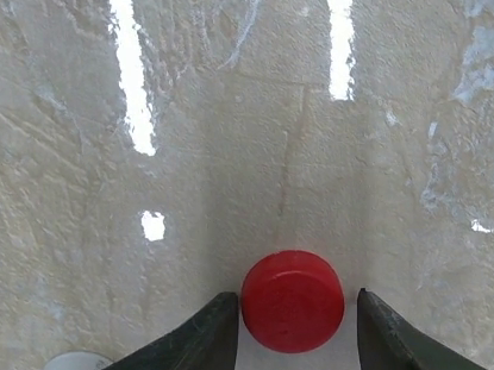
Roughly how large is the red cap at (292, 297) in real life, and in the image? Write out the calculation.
Real size ≈ 3.1 cm
Endpoints: (292, 251), (292, 352)
Apparent size = 352 - 251 = 101 px
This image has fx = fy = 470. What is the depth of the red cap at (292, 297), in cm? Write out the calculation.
Depth = focal length * real size / apparent size = 470 * 3.1 / 101 = 14.4 cm
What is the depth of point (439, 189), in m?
0.143
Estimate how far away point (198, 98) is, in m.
0.128
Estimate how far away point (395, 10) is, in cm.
12.3
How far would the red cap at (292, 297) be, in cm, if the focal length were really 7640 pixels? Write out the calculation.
Depth = focal length * real size / apparent size = 7640 * 3.1 / 101 = 234.5 cm
